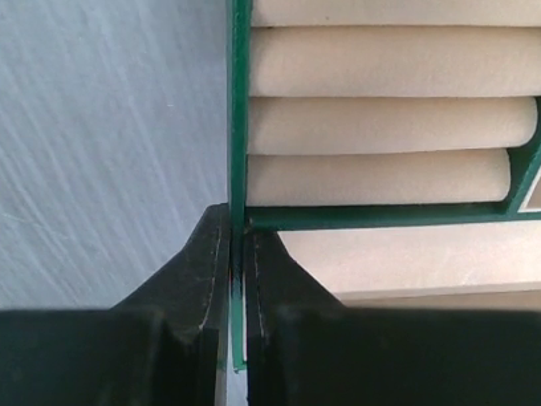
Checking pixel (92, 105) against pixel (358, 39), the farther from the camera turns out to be pixel (92, 105).
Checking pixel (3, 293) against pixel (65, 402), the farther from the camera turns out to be pixel (3, 293).
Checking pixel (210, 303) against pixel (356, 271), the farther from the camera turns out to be pixel (356, 271).
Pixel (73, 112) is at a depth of 23.7 centimeters.
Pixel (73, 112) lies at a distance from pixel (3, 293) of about 14.1 centimeters.
